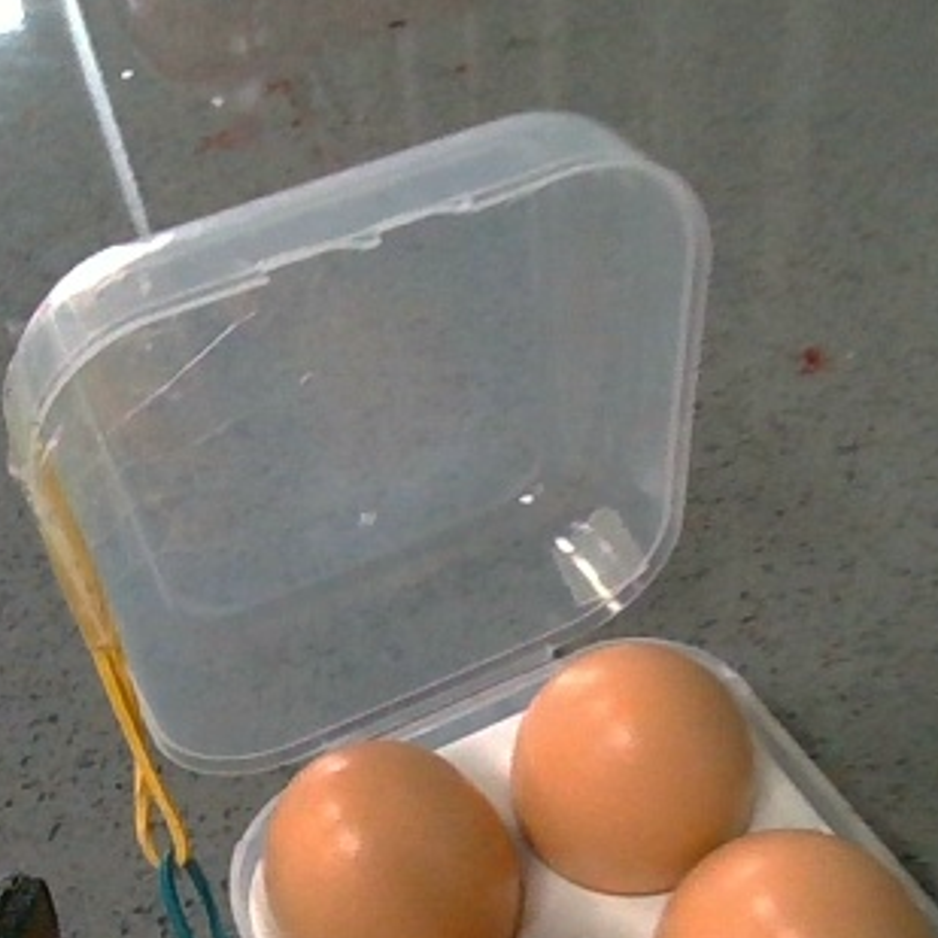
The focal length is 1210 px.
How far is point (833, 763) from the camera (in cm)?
25.4
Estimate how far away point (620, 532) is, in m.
0.23
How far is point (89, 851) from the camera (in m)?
0.26
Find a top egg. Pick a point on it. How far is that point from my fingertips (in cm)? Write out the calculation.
Where the fingertips would meet: at (523, 911), depth ≈ 10.0 cm
Top egg: at (638, 748), depth ≈ 19.6 cm
Ahead = object depth - fingertip depth = 19.6 - 10.0 = 9.6 cm
Right of the fingertips ≈ 2.6 cm
Down from the fingertips ≈ -0.5 cm
Straight-line distance = sqrt(ahead^2 + right^2 + down^2) = sqrt(9.6^2 + 2.6^2 + (-0.5)^2) = 10.0 cm
